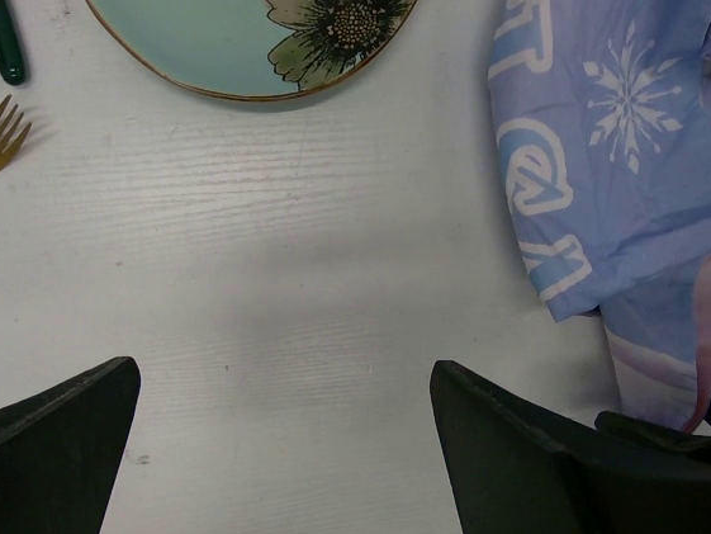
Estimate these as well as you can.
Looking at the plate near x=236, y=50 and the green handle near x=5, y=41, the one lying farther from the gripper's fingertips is the green handle.
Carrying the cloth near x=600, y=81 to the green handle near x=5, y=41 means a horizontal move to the left in the frame.
